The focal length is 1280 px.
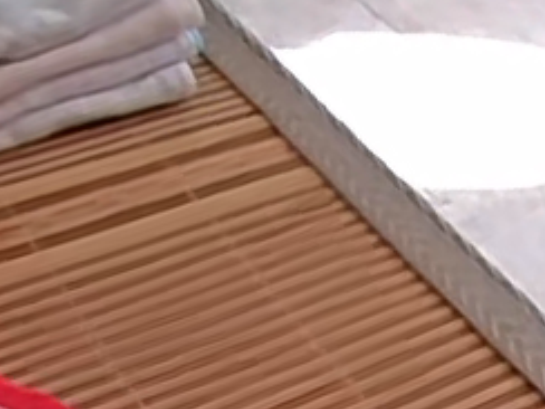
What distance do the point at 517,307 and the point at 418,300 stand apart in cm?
4.0

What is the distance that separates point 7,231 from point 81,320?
0.227 ft

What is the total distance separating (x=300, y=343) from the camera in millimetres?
508

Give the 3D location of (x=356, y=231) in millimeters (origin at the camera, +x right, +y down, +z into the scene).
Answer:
(37, 12, 561)

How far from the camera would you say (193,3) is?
63.5 centimetres

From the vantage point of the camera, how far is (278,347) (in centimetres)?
50.6

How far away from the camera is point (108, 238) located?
0.558m

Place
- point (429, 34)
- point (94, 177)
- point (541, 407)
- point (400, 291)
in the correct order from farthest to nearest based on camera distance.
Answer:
1. point (429, 34)
2. point (94, 177)
3. point (400, 291)
4. point (541, 407)

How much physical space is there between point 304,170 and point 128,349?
13.8 cm

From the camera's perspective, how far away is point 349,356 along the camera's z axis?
50.1 centimetres

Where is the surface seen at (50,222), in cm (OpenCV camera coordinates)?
(-9.7, 0.8, 56.7)

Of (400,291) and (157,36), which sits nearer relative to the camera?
(400,291)

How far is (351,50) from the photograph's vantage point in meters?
1.753

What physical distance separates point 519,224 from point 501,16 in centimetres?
52.1

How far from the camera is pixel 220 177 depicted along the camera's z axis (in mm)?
592

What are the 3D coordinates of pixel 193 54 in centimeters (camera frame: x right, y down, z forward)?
(-3.9, -7.4, 64.2)

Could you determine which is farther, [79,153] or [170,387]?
[79,153]

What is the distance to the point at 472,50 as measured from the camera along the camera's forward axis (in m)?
1.769

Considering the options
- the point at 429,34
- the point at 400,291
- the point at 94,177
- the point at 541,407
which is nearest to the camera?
the point at 541,407

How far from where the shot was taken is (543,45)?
1798 mm

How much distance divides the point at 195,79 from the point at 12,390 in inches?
8.71

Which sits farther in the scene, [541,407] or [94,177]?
[94,177]

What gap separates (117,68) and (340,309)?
18.0cm
